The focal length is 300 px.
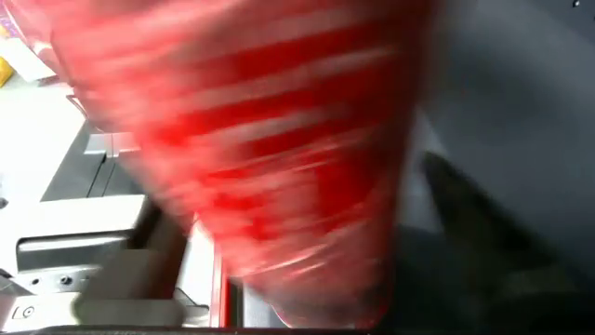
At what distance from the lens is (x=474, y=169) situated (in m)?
0.20

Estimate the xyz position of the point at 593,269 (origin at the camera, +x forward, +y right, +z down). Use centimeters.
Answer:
(15.8, 15.6, 5.4)

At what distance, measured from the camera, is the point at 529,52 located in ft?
0.89

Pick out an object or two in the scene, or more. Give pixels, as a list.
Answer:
- upright chip canister (270, 140)

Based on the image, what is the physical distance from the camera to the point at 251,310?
0.540 feet

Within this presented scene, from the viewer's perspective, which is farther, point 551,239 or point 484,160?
point 484,160

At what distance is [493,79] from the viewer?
0.26 meters

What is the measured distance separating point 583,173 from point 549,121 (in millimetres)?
47

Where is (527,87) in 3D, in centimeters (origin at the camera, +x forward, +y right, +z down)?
(24.4, 18.8, -6.5)

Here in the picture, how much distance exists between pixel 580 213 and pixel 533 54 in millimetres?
166

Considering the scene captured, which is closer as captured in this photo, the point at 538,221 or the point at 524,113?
the point at 538,221

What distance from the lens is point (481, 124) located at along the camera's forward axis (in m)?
0.23

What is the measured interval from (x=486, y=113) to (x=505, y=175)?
2.32 inches

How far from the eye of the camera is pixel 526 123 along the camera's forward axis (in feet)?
0.72

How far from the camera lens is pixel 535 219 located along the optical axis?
0.18m

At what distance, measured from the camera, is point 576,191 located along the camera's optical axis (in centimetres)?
18.3

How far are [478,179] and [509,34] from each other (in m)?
0.19
